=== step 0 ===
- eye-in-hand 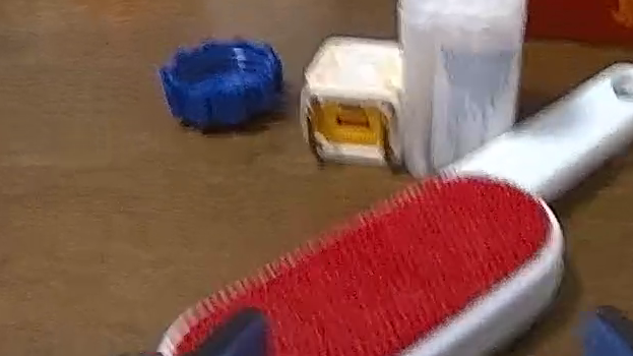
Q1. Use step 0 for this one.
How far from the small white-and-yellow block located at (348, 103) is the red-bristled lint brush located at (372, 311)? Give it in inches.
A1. 4.4 in

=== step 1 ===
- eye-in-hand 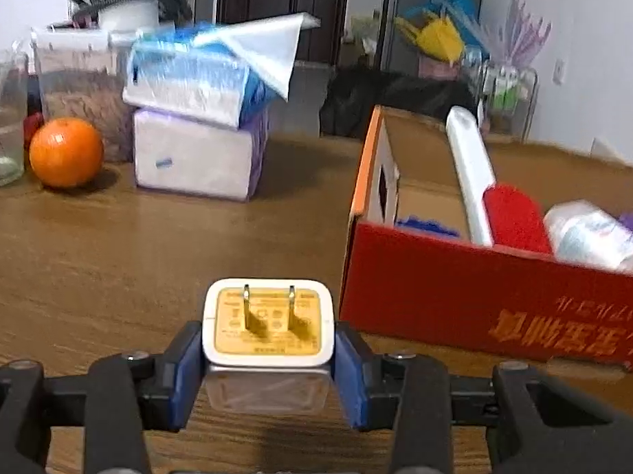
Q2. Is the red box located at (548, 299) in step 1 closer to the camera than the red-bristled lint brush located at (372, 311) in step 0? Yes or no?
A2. no

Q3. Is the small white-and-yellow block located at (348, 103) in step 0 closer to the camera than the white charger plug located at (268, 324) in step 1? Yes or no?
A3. no

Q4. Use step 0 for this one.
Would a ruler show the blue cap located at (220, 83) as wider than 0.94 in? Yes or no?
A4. yes

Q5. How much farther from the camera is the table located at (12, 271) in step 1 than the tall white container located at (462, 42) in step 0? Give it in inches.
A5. 2.2 in

